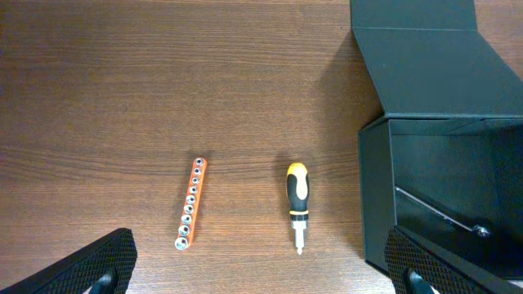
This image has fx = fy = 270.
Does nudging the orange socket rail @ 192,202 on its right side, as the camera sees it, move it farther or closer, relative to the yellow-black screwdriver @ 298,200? Farther.
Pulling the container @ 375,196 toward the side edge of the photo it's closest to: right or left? Right.
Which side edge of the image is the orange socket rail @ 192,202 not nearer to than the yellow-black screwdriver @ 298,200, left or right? Right.
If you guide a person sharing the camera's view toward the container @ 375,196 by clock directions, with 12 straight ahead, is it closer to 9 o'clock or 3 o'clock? 3 o'clock.
